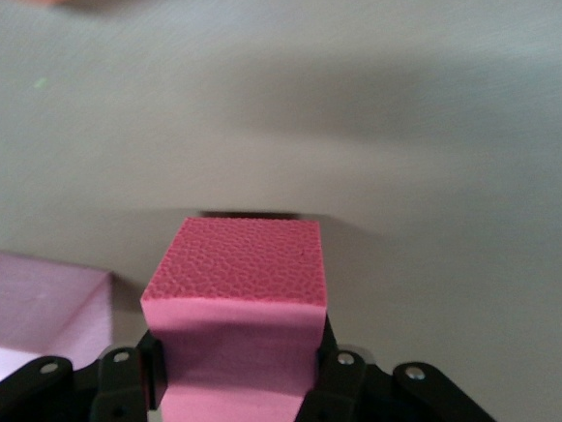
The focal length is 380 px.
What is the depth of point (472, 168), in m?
0.168
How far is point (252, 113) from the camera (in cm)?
16.5
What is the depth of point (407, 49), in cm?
15.2
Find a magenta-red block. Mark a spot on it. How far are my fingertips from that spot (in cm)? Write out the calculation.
Where the fingertips would meet: pixel (244, 335), depth ≈ 16.4 cm
Magenta-red block: pixel (233, 300), depth ≈ 12.0 cm
Forward = object depth - fingertip depth = 12.0 - 16.4 = -4.4 cm
Right of the fingertips ≈ -0.1 cm
Down from the fingertips ≈ -2.8 cm
Distance = √(forward² + right² + down²) = √((-4.4)² + (-0.1)² + (-2.8)²) = 5.2 cm
